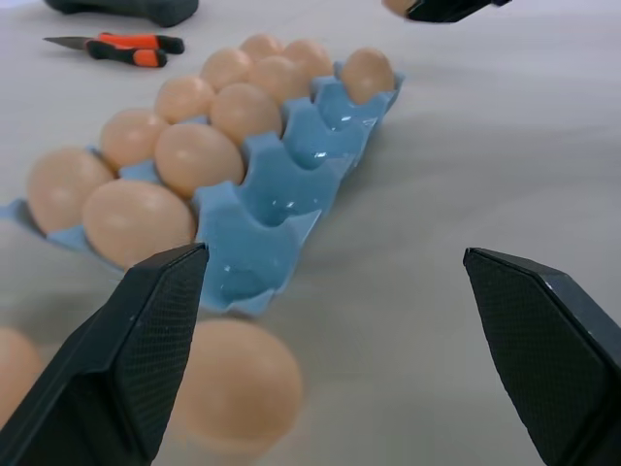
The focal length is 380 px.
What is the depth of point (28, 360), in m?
0.140
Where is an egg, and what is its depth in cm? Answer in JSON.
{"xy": [68, 174], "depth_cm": 18.4}
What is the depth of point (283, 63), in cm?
26.3
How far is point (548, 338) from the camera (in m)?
0.069
